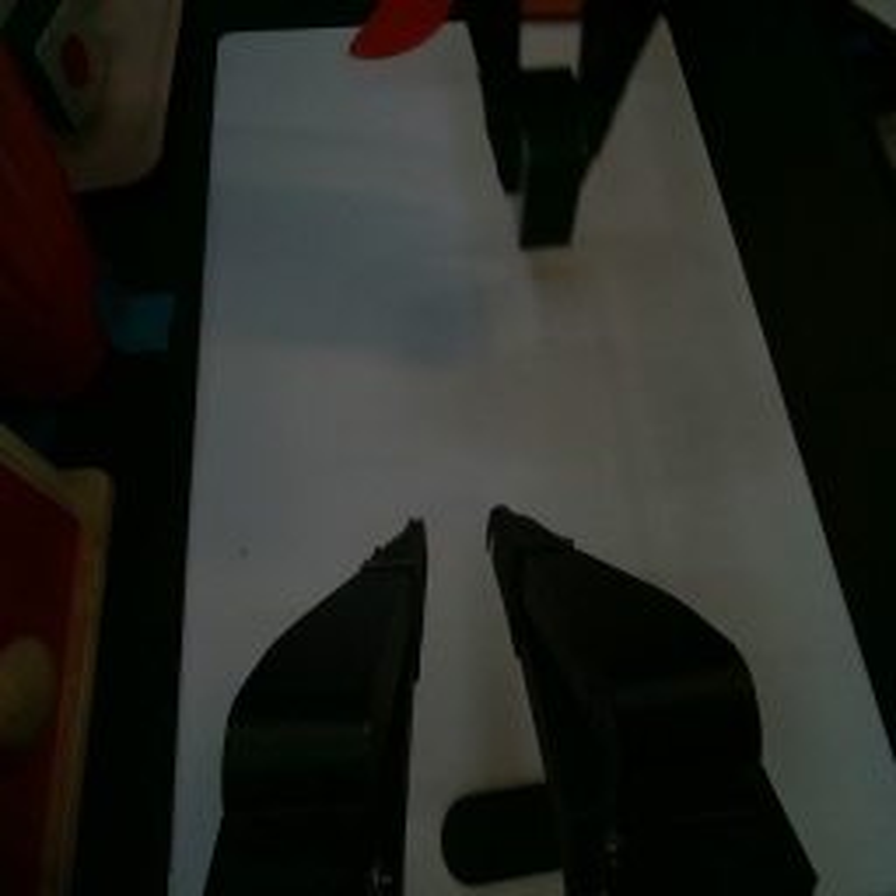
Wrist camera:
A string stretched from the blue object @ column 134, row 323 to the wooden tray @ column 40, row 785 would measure 13.6 centimetres.
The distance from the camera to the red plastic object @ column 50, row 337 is 19.8 centimetres.
